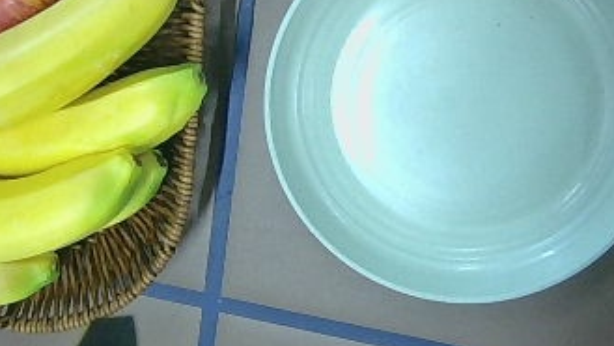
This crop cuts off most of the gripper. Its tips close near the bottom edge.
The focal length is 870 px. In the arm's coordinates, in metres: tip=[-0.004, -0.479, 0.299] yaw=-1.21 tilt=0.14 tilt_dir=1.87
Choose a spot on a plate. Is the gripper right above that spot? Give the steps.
Plate: at (467, 96)
Going straight down, the gripper lands at: (452, 83)
Offset right in the picture ~ 0.007 m
Offset up in the picture ~ -0.007 m
Picture right, in the arm's axes = (cos(yaw), sin(yaw)) = (cos(-1.21), sin(-1.21)) = (0.353, -0.936)
Picture up, in the arm's axes = (-sin(yaw), cos(yaw)) = (0.936, 0.353)
Move = offset right * picture right + offset up * picture up = 0.007 * (0.353, -0.936) + (-0.007) * (0.936, 0.353) = (-0.004, -0.009) m
Target = tip + move = (-0.004, -0.479) + (-0.004, -0.009) = (-0.008, -0.488) m
Distance to move = sqrt((-0.004)**2 + (-0.009)**2) = 0.010 m
Lined up (within 0.02 m)? 0.010 < 0.02, so yes
